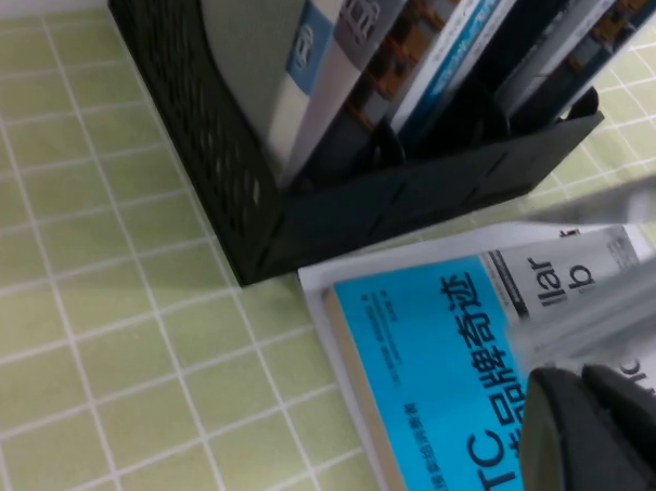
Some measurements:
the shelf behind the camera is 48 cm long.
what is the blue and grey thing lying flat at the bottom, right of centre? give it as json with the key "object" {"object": "book"}
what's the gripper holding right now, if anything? nothing, it looks empty
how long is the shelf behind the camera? 48 cm
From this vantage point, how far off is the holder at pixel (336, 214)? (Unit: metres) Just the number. 0.388
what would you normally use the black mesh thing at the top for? it's used to keep things like books standing upright and tidy.
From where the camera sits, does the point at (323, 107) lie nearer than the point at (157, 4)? Yes
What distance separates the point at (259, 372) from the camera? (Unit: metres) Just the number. 0.405
